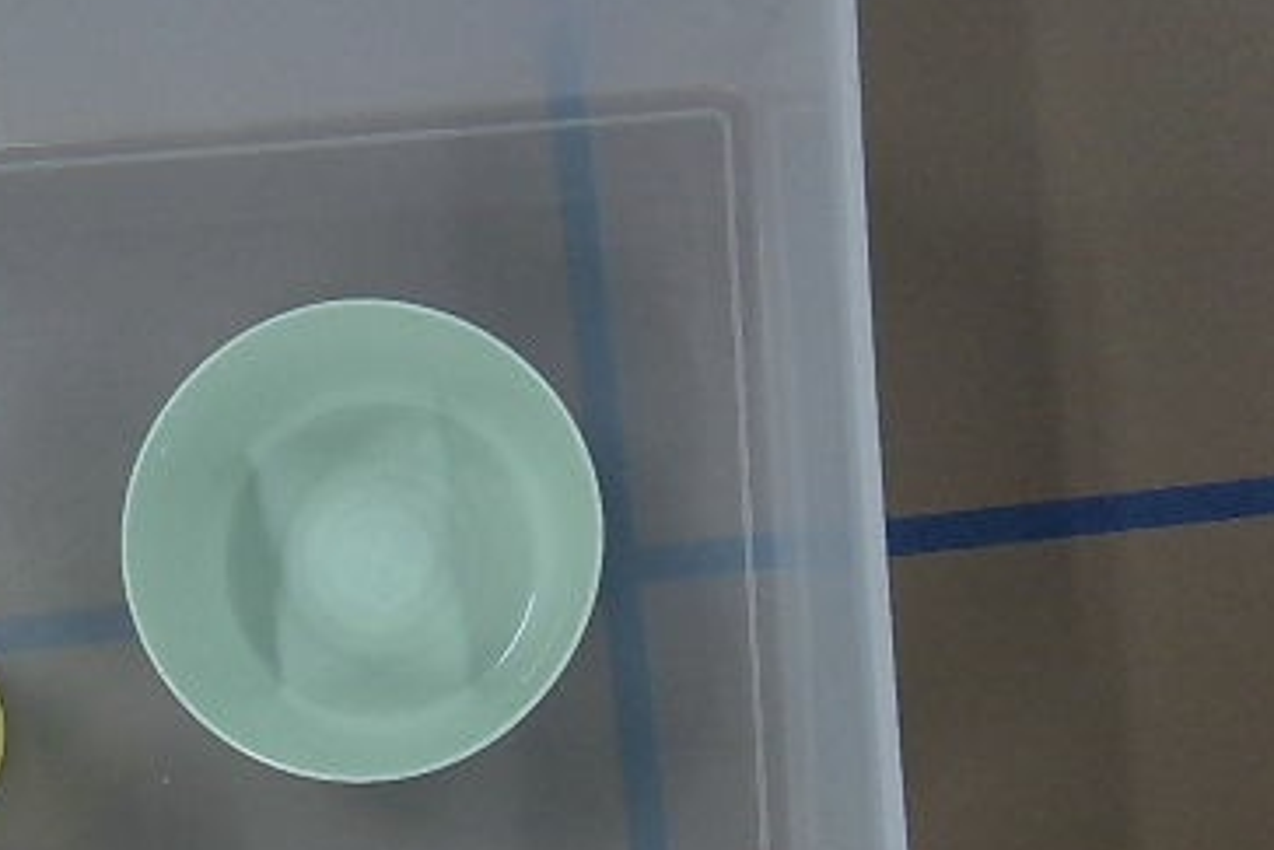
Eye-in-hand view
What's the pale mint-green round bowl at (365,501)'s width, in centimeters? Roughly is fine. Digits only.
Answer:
12
